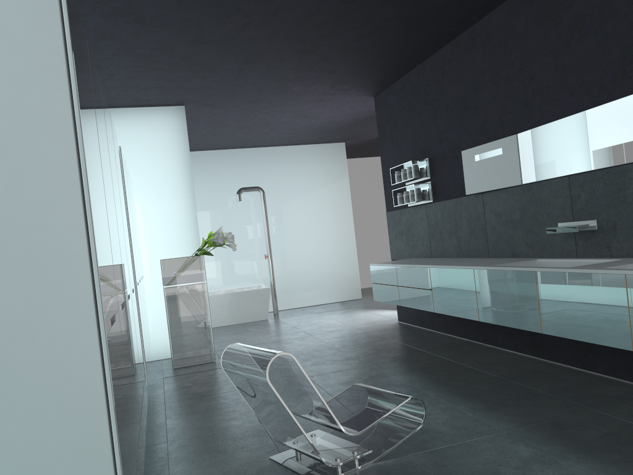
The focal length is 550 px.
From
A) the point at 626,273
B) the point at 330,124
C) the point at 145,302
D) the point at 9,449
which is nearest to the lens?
the point at 9,449

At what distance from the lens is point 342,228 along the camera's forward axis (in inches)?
514

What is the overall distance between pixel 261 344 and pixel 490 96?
193 inches

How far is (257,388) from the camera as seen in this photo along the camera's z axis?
3457mm

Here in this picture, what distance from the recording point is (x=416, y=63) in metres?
7.54

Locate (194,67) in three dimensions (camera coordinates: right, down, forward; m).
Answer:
(-1.49, -2.23, 6.69)

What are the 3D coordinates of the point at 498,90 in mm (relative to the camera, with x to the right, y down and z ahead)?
(1998, -1743, 6016)

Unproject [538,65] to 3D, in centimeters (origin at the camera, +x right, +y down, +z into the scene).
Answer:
(218, -181, 537)

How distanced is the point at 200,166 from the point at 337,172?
3.19 metres

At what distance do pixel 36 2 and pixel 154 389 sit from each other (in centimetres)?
523

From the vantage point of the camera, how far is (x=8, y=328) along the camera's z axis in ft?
5.96

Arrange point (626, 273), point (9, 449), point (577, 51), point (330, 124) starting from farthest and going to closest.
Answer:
point (330, 124), point (577, 51), point (626, 273), point (9, 449)

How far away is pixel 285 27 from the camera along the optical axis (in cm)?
578

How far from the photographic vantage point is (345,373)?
20.2ft

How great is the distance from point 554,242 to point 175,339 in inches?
194

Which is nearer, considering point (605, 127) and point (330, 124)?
point (605, 127)

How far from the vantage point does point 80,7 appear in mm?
4821

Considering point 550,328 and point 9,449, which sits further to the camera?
point 550,328

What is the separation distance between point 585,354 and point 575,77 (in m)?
2.57

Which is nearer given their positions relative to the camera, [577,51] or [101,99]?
[101,99]

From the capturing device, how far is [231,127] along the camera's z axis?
33.5 ft

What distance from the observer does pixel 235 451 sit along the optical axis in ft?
13.6

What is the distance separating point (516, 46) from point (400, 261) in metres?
3.32
